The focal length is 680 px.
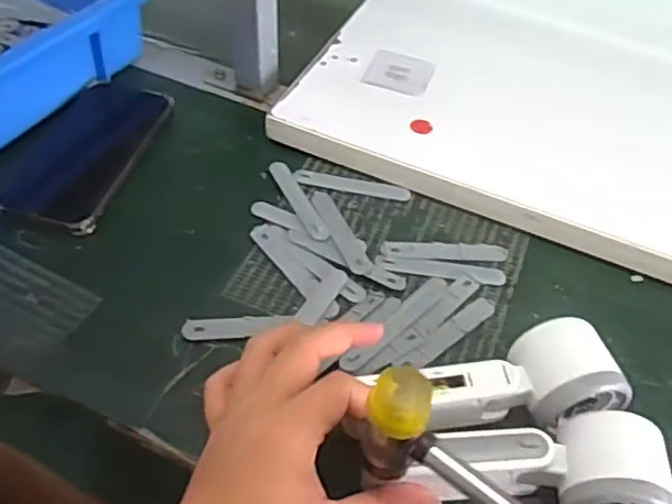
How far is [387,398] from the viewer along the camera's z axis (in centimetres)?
30.9

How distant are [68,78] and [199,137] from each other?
12.3cm

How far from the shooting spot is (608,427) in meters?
0.38

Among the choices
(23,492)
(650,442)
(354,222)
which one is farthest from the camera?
(23,492)

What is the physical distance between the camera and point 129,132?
67.2 cm

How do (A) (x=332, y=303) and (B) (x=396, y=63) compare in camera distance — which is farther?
(B) (x=396, y=63)

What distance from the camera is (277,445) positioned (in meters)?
0.34

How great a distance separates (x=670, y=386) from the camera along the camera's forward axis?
458mm

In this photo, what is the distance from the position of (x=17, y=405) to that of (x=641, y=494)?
1182 millimetres

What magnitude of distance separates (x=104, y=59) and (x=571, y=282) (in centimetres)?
43.6

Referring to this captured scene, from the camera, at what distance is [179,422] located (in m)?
0.42

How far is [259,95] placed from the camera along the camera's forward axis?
62.9 cm

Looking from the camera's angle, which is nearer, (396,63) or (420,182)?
(420,182)

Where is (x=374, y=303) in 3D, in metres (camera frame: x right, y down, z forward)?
(0.027, 0.036, 0.481)

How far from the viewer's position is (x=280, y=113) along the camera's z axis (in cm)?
57.6

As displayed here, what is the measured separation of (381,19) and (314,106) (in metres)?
0.17

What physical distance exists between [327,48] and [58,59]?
0.767 feet

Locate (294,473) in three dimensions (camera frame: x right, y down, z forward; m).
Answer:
(-0.020, 0.109, 0.338)

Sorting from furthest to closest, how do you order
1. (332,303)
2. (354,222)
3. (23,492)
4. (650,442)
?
(23,492) > (354,222) > (332,303) > (650,442)

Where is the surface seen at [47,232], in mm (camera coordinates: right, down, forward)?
(-214, -14, 509)

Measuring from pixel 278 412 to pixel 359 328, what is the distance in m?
0.07

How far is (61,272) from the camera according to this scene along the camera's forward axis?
0.49 m

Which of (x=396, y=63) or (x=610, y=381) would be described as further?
(x=396, y=63)
